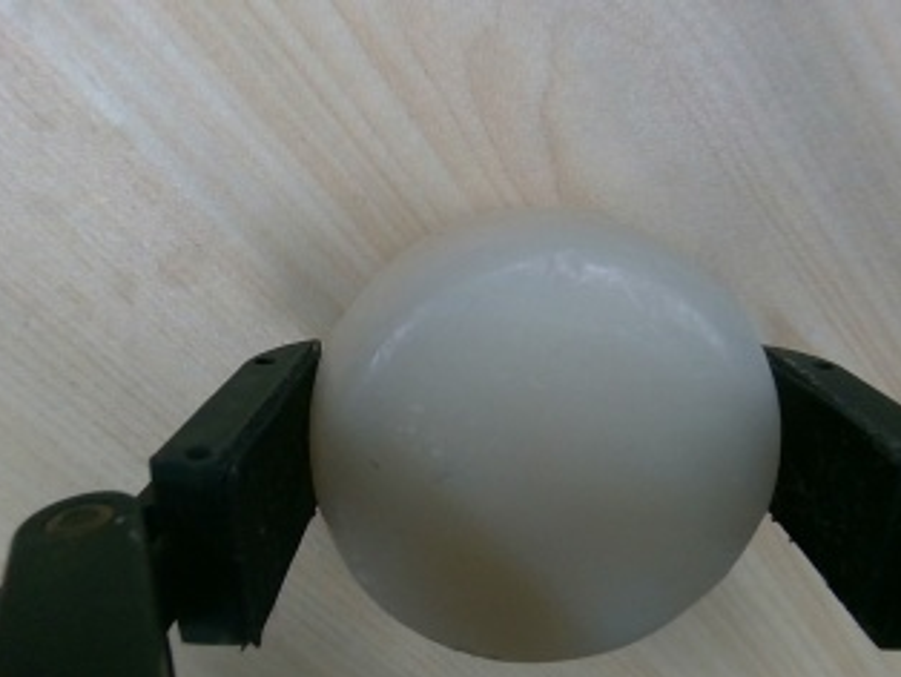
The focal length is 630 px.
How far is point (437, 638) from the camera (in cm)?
8.9
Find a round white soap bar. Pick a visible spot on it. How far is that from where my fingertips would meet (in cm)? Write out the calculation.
Where the fingertips would meet: pixel (530, 380), depth ~ 11.2 cm
Round white soap bar: pixel (543, 437), depth ~ 7.8 cm
Forward = object depth - fingertip depth = 7.8 - 11.2 = -3.4 cm
Right of the fingertips ~ -0.1 cm
Down from the fingertips ~ 0.5 cm
Total distance = sqrt(forward**2 + right**2 + down**2) = sqrt((-3.4)**2 + (-0.1)**2 + 0.5**2) = 3.4 cm
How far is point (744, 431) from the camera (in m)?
0.082
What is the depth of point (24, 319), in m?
0.113
